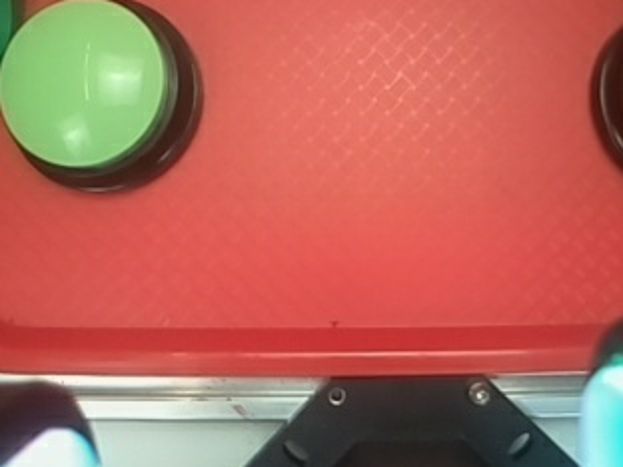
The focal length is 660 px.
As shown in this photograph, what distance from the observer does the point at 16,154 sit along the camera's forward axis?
0.300m

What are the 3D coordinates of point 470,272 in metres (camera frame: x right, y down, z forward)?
(0.070, 0.018, 0.292)

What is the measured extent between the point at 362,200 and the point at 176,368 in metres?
0.107

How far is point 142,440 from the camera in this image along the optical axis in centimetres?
30.3

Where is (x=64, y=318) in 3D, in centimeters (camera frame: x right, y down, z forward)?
(-10.9, 3.8, 29.9)

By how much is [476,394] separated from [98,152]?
0.598 feet

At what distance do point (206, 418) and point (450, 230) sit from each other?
0.137m

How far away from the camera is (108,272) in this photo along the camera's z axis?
298 millimetres

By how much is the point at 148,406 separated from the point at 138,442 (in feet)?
0.055

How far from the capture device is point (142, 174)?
0.943 ft

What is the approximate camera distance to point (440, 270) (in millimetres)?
293

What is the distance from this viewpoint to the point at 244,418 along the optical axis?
0.301m

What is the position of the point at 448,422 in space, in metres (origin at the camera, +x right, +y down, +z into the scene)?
(0.056, 0.077, 0.271)

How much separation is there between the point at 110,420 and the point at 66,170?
11.4cm

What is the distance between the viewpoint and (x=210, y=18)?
298 mm

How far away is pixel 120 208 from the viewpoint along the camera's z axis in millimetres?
298

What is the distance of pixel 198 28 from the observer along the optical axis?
298 millimetres

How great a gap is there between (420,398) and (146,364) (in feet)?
0.380
